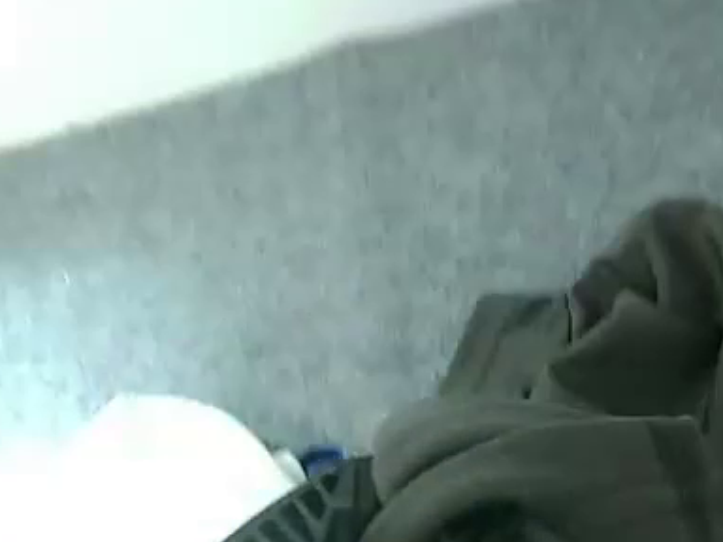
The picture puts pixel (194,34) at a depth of 51.5 cm.
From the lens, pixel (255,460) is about 35.5 cm away.
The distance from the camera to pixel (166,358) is 44.9 cm.
